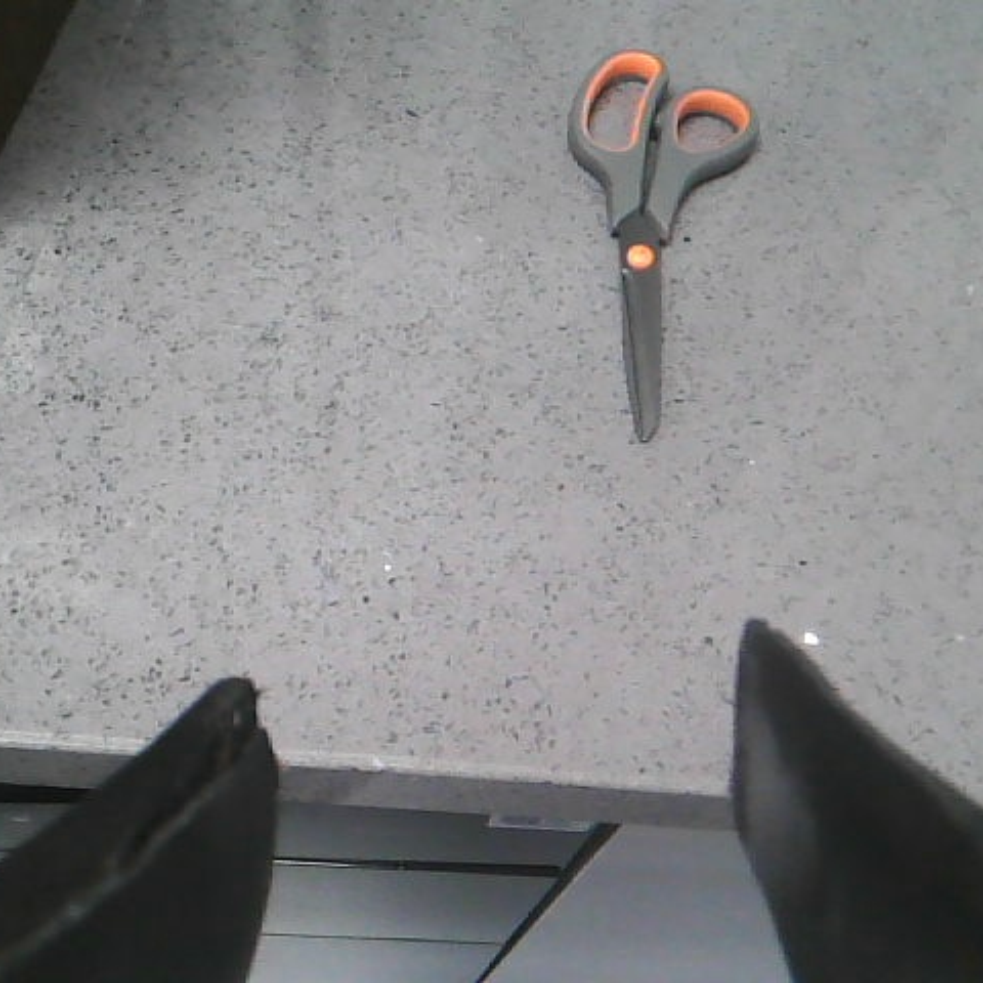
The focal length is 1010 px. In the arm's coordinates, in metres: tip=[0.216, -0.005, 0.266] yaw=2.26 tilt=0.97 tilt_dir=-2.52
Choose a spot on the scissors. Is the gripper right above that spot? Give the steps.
Scissors: pixel (648, 175)
Going straight down, the gripper lands at: (454, 974)
Gap right in the image ≈ 0.074 m
Gap up in the image ≈ 0.289 m
Image right, in the arm's axes = (cos(yaw), sin(yaw)) = (cos(2.26), sin(2.26)) = (-0.636, 0.772)
Image up, in the arm's axes = (-sin(yaw), cos(yaw)) = (-0.772, -0.636)
Move = gap right · image right + gap up · image up = 0.074 · (-0.636, 0.772) + 0.289 · (-0.772, -0.636) = (-0.270, -0.127) m
Target = tip + move = (0.216, -0.005) + (-0.270, -0.127) = (-0.054, -0.132) m
Distance to move = √((-0.270)² + (-0.127)²) = 0.298 m
Lined up (within 0.02 m)? 0.298 ≥ 0.02, so no
